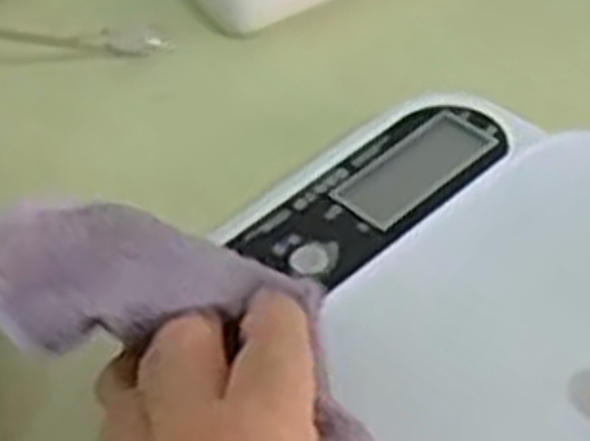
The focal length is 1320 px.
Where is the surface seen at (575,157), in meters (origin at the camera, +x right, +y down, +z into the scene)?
(0.085, -0.019, 0.397)

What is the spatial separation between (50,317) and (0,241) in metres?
0.039

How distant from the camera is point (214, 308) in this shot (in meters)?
0.349

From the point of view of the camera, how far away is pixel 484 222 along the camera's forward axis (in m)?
0.380

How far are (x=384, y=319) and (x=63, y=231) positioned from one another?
0.091 metres

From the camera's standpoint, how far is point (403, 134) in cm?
43.0

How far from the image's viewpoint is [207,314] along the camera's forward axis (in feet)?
1.132

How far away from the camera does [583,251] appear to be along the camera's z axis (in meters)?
0.372

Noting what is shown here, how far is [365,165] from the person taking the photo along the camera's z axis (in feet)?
1.382

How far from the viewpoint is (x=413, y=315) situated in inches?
13.88

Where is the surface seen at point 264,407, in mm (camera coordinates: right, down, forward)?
(-7, 41, 287)

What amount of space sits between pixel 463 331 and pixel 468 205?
5.1 cm

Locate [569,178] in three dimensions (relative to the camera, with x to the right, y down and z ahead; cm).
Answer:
(8.2, -1.3, 39.2)

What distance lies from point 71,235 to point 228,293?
0.046 metres

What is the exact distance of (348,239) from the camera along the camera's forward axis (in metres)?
0.397

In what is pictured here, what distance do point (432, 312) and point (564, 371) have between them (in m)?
0.038

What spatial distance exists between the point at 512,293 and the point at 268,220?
0.084 m

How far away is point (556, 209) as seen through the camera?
385mm
